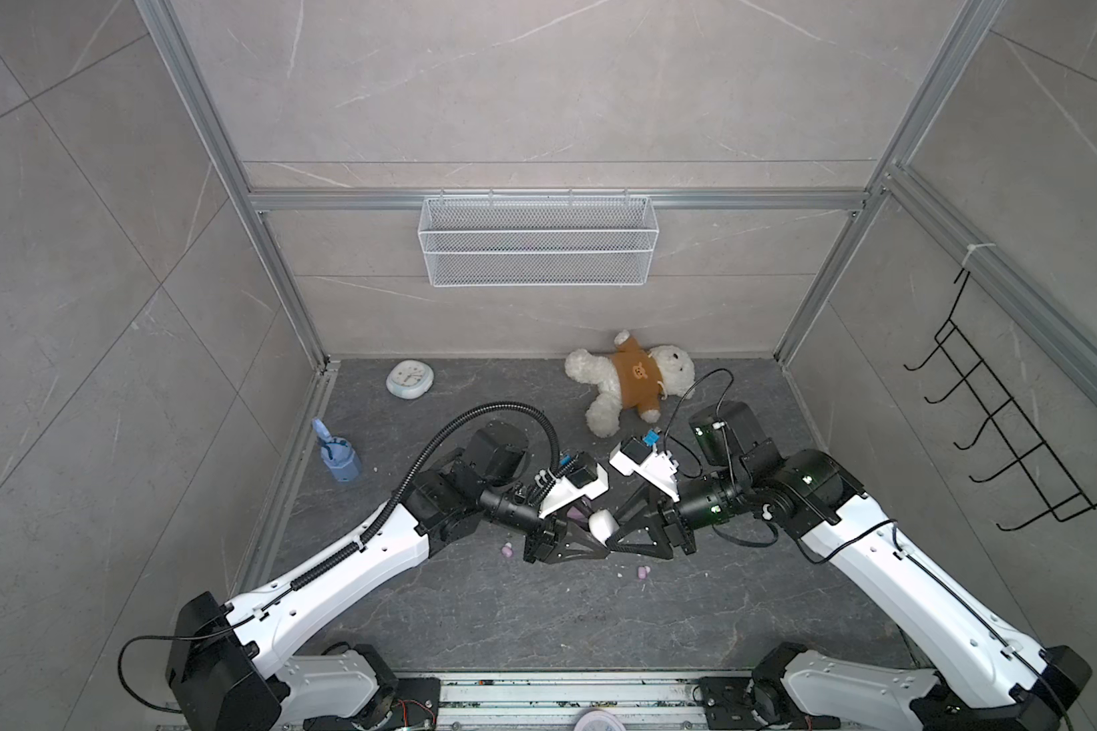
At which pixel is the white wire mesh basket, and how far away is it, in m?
(461, 240), 0.915 m
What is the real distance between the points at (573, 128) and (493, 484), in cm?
64.6
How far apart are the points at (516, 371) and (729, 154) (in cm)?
63.1
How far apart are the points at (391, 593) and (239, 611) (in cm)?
47.1
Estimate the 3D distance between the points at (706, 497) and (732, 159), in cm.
67.2
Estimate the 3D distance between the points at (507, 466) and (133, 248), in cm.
62.2
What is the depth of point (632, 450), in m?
0.576
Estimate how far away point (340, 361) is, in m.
1.258
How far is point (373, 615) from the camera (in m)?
0.844
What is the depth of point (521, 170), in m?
0.912
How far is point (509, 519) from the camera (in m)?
0.596
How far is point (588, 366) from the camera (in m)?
1.053
